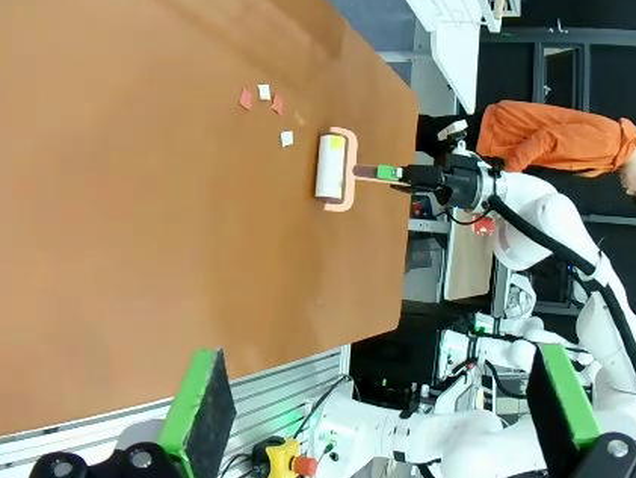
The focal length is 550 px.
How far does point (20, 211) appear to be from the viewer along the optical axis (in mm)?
393

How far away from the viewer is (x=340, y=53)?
0.91 meters

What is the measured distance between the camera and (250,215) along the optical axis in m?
0.70

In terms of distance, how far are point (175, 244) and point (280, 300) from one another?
0.25m

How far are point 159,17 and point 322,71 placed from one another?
388 millimetres

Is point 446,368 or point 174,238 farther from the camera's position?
point 446,368

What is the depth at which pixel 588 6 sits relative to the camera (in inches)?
121.20

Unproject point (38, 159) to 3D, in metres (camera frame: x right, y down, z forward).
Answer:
(-0.229, -0.061, 0.405)

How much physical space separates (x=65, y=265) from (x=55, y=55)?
17.7cm

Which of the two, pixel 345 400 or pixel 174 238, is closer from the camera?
pixel 174 238

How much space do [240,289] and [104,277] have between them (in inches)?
9.38

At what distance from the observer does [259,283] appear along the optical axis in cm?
73.8

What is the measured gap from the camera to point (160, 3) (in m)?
0.51

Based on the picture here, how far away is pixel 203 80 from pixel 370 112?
1.743ft

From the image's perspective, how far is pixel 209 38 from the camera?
588 millimetres

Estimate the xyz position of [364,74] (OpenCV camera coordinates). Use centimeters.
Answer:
(8.6, -31.3, 101.2)

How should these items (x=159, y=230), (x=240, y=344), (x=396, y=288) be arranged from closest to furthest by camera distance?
(x=159, y=230) → (x=240, y=344) → (x=396, y=288)

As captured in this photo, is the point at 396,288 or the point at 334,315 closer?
the point at 334,315

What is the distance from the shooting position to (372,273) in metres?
1.14

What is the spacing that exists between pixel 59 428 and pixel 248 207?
1.174ft

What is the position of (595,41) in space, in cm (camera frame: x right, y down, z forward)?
(177.7, -126.8, 305.1)

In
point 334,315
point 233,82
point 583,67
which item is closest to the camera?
point 233,82

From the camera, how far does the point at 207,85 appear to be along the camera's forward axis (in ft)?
1.97
